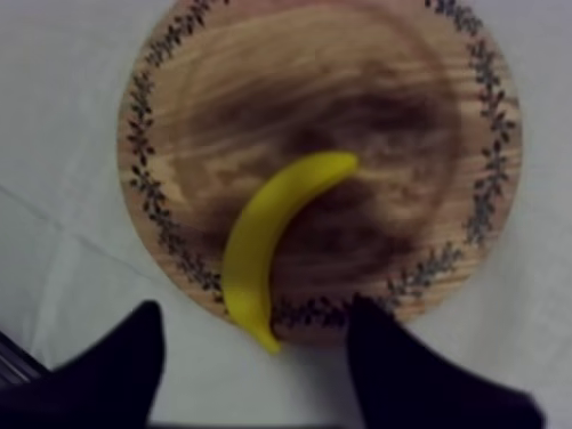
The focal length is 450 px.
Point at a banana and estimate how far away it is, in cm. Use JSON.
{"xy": [276, 234], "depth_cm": 29.1}
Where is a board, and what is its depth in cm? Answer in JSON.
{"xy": [335, 114], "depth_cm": 30.9}
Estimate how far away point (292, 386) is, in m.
0.322
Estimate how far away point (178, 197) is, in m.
0.329
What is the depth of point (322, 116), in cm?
31.1
